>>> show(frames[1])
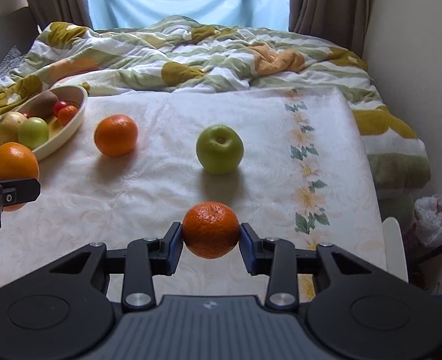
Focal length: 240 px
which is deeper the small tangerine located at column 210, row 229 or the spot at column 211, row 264 The spot at column 211, row 264 lies farther out.
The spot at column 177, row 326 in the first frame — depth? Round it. Looks like 5 centimeters.
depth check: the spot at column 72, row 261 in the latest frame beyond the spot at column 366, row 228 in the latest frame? no
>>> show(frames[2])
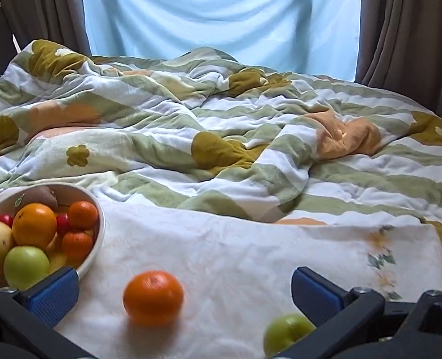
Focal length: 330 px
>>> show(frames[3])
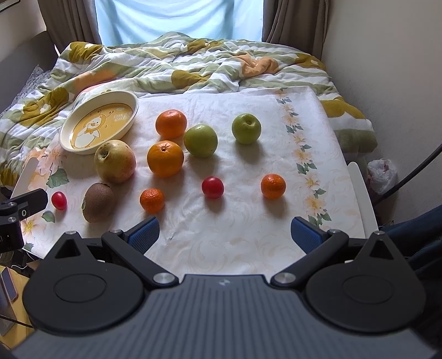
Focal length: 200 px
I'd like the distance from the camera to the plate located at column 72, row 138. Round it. 36 centimeters from the camera.
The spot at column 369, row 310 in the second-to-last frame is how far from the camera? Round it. Depth: 8 centimeters.
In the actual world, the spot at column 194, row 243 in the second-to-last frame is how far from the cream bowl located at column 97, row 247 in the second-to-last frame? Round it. 11 centimeters
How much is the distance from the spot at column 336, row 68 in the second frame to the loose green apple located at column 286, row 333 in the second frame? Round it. Somewhere around 138 centimeters.
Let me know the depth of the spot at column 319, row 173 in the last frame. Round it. Somewhere near 31 centimeters.
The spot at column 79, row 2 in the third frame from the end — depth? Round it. It's 100 centimeters away.
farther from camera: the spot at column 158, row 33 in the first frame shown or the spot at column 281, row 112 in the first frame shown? That would be the spot at column 158, row 33 in the first frame shown.
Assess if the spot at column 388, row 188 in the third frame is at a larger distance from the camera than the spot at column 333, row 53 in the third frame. no
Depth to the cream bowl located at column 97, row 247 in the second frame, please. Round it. 32 centimeters or so.
